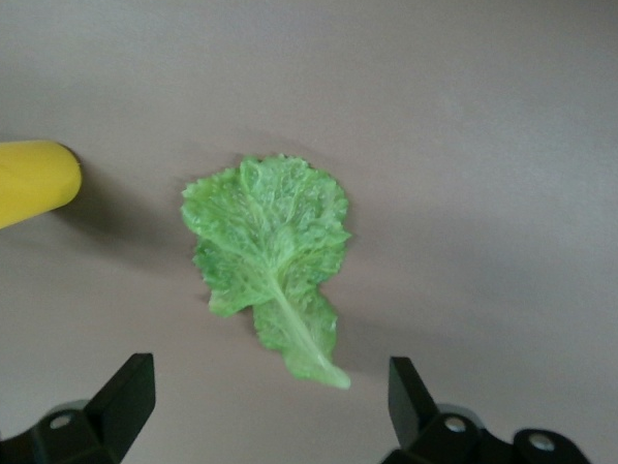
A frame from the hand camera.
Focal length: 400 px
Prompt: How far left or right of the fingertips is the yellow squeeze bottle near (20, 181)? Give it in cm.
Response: left: 14 centimeters

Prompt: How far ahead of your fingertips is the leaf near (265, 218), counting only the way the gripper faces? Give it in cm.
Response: about 12 centimeters

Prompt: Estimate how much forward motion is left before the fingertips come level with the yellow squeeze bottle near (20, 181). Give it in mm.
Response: about 64 millimeters

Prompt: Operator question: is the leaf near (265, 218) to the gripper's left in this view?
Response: yes

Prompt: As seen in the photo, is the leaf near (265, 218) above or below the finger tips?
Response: above

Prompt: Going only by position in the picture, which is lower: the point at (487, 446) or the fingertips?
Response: the point at (487, 446)

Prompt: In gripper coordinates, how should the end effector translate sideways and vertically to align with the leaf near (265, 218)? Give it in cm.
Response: left: 1 centimeter / up: 5 centimeters

